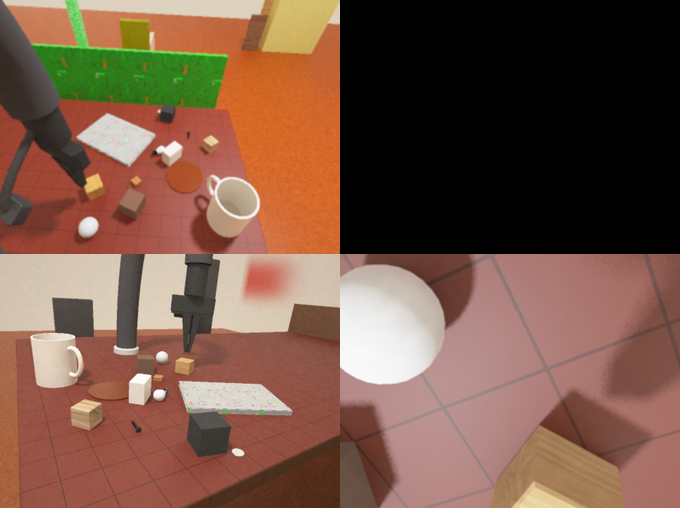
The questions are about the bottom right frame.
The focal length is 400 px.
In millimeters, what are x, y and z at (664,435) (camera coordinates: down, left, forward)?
(24, -67, 171)

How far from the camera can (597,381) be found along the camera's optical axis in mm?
163

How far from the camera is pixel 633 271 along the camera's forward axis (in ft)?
0.461

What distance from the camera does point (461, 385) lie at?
6.73 inches

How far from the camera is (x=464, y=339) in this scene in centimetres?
16.1

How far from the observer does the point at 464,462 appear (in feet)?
0.628

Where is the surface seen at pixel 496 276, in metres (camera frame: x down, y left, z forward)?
(-0.038, 0.005, 0.147)

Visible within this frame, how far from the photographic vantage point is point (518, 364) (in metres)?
0.163

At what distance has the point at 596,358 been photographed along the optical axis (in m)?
0.158

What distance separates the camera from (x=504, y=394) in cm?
17.1

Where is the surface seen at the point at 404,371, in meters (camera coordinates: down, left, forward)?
(-0.003, 0.034, 0.132)

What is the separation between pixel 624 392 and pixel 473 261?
7.9 centimetres

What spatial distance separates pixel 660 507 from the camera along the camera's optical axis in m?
0.191
